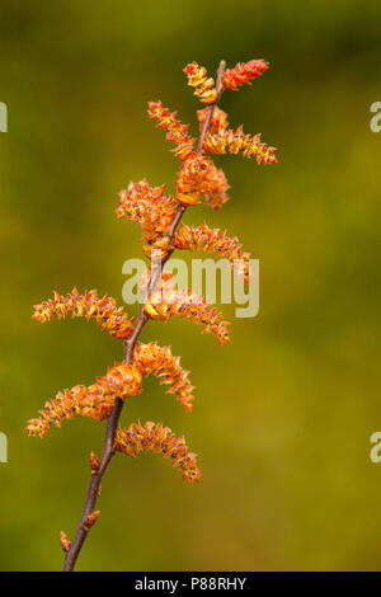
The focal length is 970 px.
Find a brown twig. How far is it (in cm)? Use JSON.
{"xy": [128, 357], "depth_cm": 12.0}
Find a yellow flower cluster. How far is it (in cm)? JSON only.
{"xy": [89, 399], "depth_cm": 11.8}
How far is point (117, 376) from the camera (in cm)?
11.6
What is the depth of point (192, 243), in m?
0.12
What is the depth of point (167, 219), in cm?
12.0
